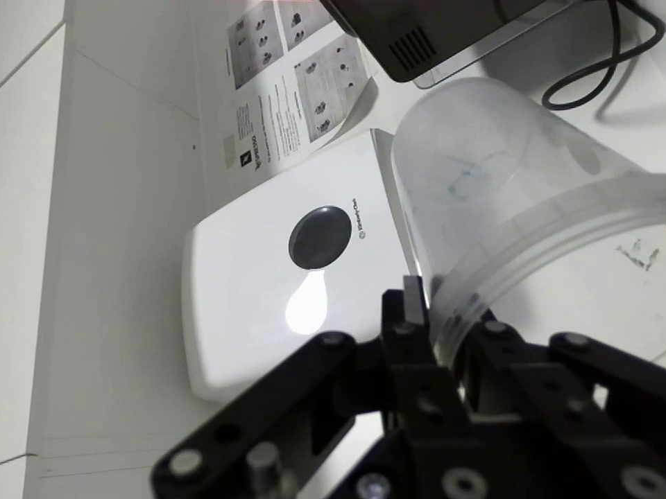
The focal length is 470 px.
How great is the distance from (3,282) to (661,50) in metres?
0.78

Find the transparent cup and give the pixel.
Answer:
(487, 159)

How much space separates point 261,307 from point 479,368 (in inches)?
17.57

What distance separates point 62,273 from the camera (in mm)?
565

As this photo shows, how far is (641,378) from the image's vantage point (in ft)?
0.34

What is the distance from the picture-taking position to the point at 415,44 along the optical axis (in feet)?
1.55

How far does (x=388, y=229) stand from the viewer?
18.91 inches

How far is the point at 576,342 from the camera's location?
11.8 cm

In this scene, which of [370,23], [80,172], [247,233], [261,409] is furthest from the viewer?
[80,172]

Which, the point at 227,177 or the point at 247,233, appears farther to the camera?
the point at 227,177

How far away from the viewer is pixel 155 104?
83.5 centimetres

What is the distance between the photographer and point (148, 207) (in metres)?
0.73

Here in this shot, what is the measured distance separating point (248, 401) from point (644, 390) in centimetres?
8.4

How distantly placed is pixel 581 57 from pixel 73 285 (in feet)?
2.16

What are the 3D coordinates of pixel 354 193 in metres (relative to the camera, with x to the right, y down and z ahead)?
(0.024, -0.062, 0.516)

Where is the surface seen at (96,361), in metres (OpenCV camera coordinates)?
(-0.277, 0.131, 0.556)

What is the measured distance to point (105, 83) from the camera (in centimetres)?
75.0

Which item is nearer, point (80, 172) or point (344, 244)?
point (344, 244)
